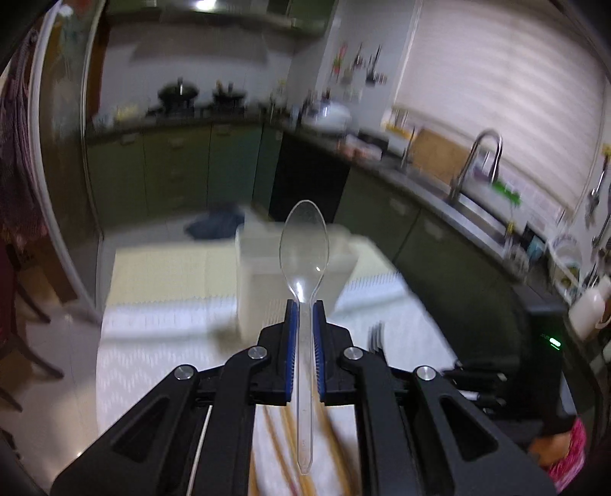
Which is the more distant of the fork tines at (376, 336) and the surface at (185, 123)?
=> the surface at (185, 123)
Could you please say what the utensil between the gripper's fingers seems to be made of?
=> It seems to be made of clear plastic.
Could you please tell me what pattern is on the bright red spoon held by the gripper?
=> The spoon held by the gripper isn't bright red; it is clear and see-through, with no obvious pattern.
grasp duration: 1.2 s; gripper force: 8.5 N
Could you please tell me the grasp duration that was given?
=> The grasp duration given is 1.2 s.
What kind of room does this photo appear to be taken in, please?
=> It appears to be taken in a kitchen.
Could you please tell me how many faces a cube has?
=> A cube has six faces.
